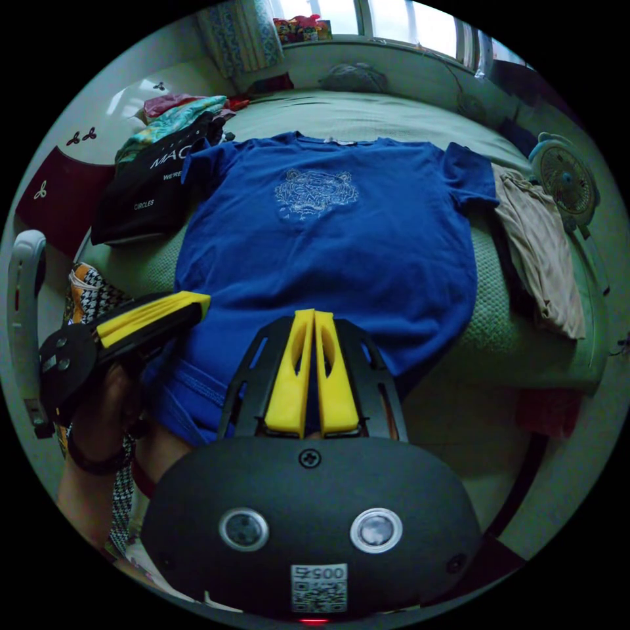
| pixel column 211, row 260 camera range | 26.9 cm |
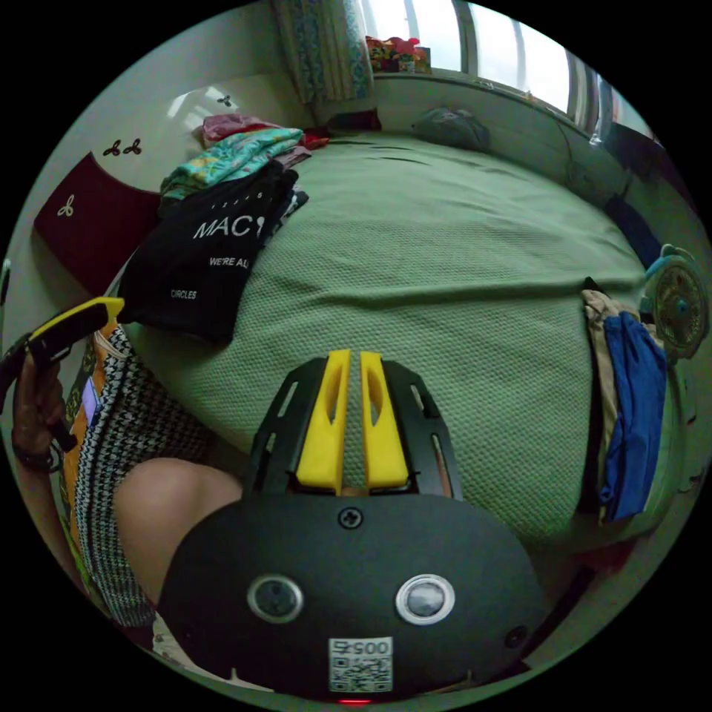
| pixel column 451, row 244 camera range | 34.5 cm |
